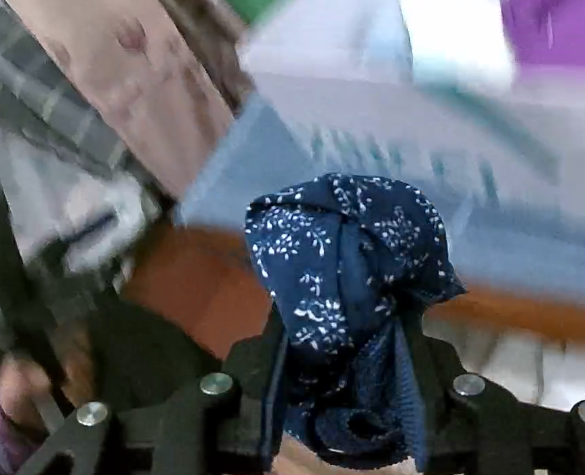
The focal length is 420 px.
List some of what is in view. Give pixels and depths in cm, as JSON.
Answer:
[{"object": "underwear", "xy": [349, 260], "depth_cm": 9.7}]

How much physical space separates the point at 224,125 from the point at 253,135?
415 mm

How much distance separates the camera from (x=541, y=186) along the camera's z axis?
19.3cm

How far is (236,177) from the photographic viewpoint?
1.242ft

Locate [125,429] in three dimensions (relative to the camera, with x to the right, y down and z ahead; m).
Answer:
(-0.034, 0.039, 0.073)

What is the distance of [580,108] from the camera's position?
0.131m

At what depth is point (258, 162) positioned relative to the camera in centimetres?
37.7

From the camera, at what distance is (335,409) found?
0.328 ft

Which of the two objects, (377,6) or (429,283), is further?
(377,6)

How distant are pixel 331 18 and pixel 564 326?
28.2 cm

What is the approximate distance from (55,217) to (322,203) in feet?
4.208

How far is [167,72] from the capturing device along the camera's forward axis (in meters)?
0.742

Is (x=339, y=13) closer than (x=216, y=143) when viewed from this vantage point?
Yes

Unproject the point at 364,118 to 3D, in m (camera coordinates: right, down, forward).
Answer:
(0.043, -0.072, 0.244)

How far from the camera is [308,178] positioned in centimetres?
33.1

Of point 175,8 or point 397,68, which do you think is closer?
point 397,68

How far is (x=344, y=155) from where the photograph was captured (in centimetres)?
30.9

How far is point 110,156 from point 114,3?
0.418 meters
